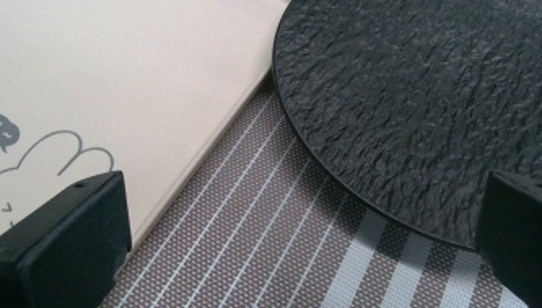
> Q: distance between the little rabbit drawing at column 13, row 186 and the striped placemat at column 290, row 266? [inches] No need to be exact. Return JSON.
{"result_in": 6}
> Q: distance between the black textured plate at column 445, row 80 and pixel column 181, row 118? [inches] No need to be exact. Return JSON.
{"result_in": 6}
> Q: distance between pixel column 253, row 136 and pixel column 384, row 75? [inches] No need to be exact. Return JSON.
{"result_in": 3}
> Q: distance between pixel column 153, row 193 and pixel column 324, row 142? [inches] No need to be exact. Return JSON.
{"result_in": 4}
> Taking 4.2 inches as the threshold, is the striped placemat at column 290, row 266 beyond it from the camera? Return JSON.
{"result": true}
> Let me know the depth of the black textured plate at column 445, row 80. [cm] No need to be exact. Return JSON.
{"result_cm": 21}
